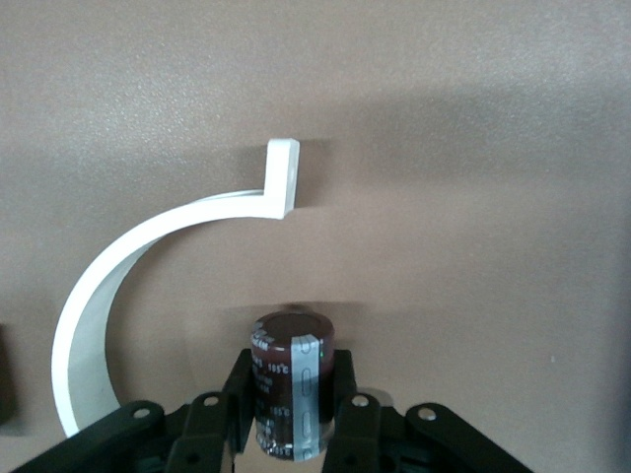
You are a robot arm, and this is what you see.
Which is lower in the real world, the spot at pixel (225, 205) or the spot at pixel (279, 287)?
spot at pixel (279, 287)
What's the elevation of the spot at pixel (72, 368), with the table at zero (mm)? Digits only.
22
